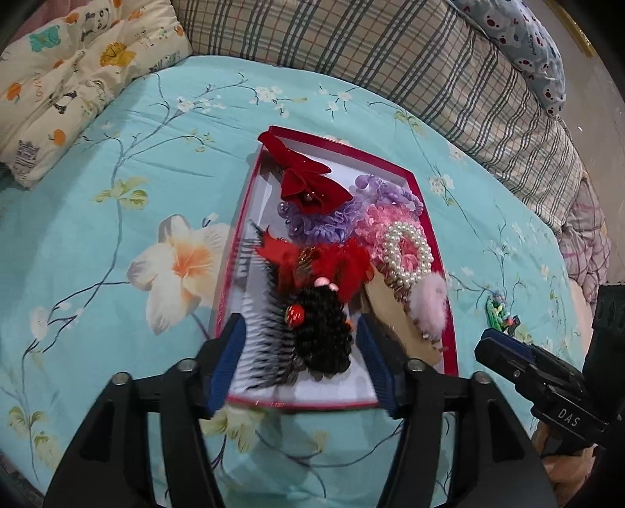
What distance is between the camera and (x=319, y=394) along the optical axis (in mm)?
161

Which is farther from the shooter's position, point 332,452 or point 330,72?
point 330,72

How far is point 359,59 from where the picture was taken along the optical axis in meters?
0.335

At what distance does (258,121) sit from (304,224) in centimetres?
19.0

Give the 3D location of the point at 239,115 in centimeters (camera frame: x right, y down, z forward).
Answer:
(-8.6, -19.8, 29.0)

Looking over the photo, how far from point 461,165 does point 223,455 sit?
57.5cm

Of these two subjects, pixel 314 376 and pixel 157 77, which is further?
pixel 157 77

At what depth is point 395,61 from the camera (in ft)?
1.047

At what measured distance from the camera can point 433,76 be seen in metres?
0.320

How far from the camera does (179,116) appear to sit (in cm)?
26.3

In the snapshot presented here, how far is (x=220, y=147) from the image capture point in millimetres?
259

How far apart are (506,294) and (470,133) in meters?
0.366

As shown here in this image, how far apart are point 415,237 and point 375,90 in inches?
14.03

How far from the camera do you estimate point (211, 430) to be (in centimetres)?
11.8

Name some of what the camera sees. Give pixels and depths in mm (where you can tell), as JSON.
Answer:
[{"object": "red box", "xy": [429, 218]}, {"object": "black curly hairpiece", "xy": [324, 335], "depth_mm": 153}, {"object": "comb", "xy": [266, 352], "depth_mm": 158}, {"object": "floral bedsheet", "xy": [117, 195], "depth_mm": 190}]

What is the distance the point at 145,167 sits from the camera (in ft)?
0.707

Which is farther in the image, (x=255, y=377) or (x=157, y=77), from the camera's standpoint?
(x=157, y=77)

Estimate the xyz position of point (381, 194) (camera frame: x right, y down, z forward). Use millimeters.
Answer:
(86, -66, 242)
